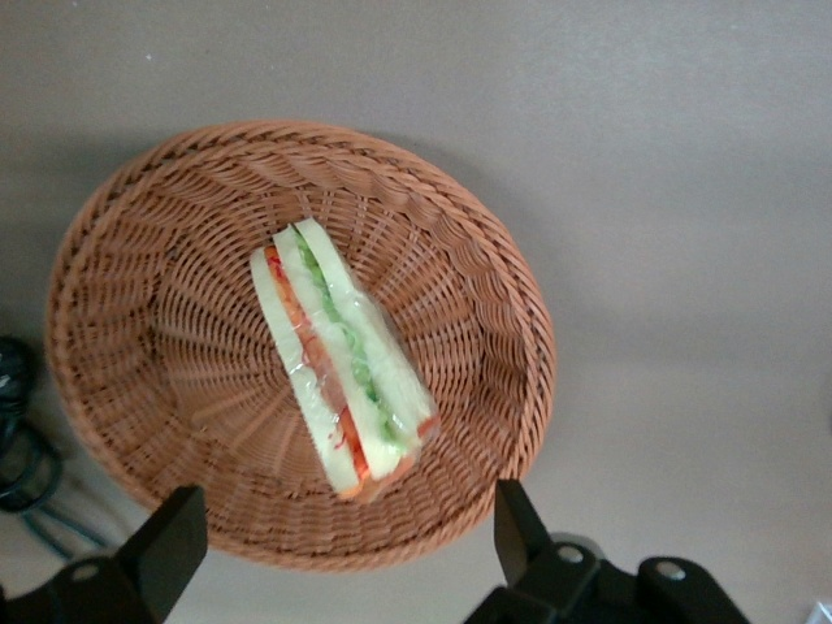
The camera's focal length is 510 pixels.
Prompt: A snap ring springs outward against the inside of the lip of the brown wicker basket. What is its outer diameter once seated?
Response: ~0.27 m.

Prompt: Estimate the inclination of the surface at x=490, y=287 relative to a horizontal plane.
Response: ~63°.

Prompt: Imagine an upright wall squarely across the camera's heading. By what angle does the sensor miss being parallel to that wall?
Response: ~67°.

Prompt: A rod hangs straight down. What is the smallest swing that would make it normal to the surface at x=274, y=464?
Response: ~3°.

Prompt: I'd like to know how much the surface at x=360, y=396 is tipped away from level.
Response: ~53°.

